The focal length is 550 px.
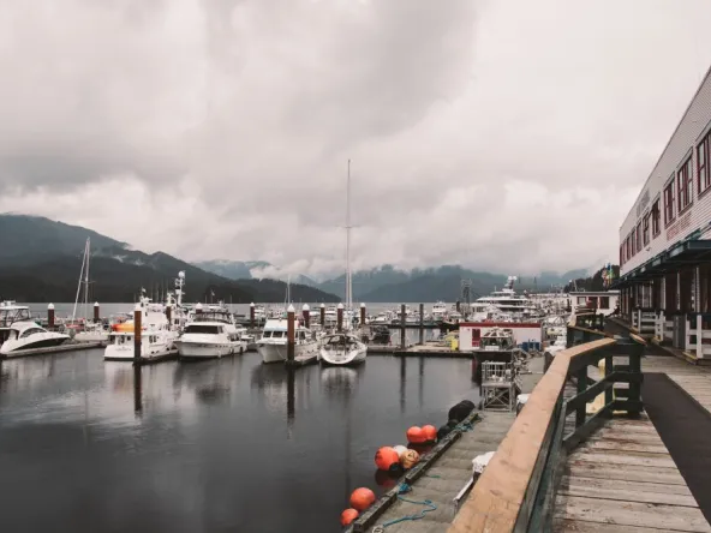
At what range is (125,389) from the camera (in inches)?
1440

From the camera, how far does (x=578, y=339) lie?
12.9 meters

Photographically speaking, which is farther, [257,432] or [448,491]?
[257,432]

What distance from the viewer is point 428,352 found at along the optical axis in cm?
5602

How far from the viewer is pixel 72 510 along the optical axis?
15.9m

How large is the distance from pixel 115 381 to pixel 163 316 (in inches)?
854

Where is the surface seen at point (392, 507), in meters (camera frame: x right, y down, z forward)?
(0.80, 5.31, 12.06)

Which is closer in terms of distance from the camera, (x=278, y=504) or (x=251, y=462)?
(x=278, y=504)

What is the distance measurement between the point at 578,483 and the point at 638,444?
173cm

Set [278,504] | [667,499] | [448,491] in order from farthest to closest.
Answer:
[278,504] → [448,491] → [667,499]

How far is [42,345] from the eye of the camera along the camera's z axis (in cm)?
5494

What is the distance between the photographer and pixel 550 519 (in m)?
3.86

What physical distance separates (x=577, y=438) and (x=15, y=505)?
17.0 m

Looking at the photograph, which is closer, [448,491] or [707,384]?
[707,384]

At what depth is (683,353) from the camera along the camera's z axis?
54.4ft

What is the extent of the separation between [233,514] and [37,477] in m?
8.01

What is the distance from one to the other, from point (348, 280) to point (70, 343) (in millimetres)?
32551

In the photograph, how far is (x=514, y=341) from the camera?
46.4 m

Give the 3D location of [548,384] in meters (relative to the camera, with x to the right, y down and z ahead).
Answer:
(1.31, 0.81, 3.75)

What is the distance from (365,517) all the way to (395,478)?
6731 mm

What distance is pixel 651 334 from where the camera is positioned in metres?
27.0

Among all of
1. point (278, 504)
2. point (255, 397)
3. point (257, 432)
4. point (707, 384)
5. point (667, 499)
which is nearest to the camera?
point (667, 499)

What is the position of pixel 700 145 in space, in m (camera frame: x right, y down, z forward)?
(13.18, -4.61, 21.21)
